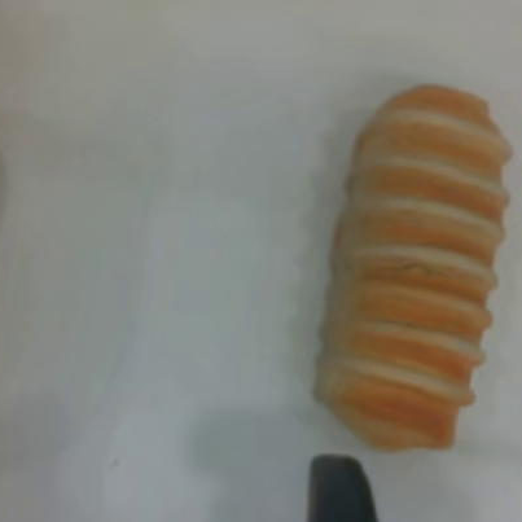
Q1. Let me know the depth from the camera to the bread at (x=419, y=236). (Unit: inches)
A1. 11.6 inches.

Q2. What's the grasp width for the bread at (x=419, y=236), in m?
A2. 0.062 metres.

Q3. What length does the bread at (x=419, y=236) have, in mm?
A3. 145 millimetres.

